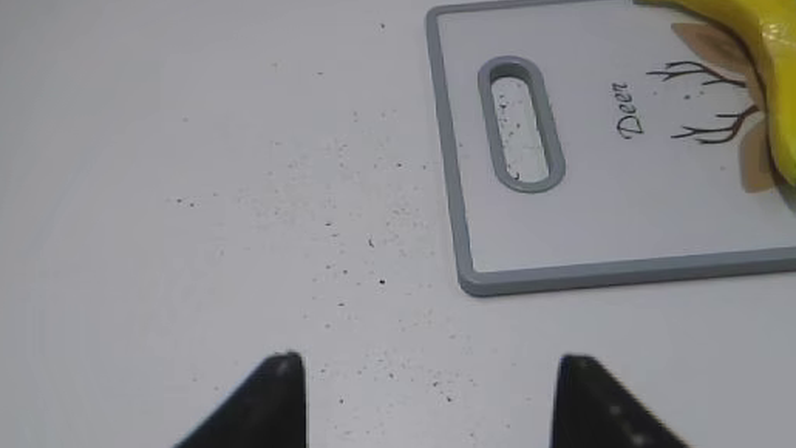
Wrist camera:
<question>To grab the board at (566, 241), do I steer left or right? Answer in JSON.</question>
<answer>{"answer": "right"}</answer>
<question>Would the gripper still be short of the board at (566, 241) after advancing 50cm in the direction it points? Answer in JSON.</question>
<answer>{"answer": false}</answer>
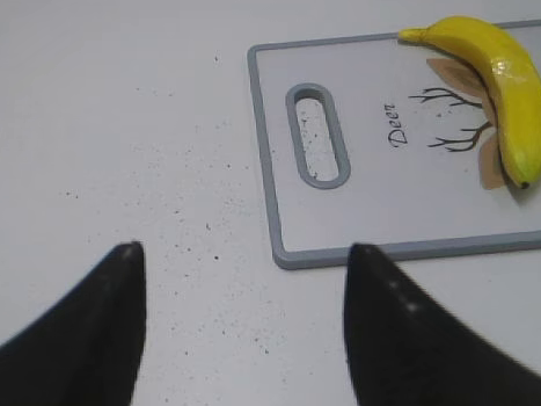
<question>To grab the board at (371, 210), do I steer left or right? Answer in JSON.</question>
<answer>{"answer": "right"}</answer>
<question>Would the gripper still be short of the board after advancing 11cm in the direction it points? Answer in JSON.</question>
<answer>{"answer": true}</answer>
